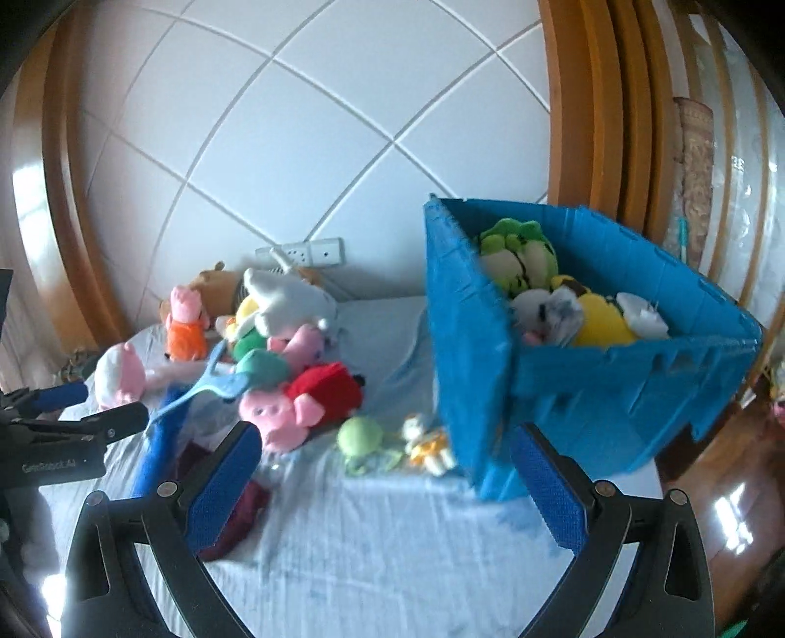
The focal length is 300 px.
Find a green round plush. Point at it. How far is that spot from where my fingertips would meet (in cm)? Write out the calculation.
Where the fingertips would meet: pixel (390, 418), depth ≈ 12.9 cm
Green round plush: pixel (361, 435), depth ≈ 43.1 cm
Forward = object depth - fingertip depth = 43.1 - 12.9 = 30.2 cm
Right of the fingertips ≈ -4.0 cm
Down from the fingertips ≈ 11.2 cm
Distance = sqrt(forward^2 + right^2 + down^2) = sqrt(30.2^2 + (-4.0)^2 + 11.2^2) = 32.5 cm
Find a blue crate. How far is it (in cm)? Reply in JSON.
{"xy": [609, 408], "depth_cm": 20.7}
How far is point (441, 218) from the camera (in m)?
0.432
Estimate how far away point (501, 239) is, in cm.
60.7
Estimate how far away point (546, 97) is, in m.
0.578
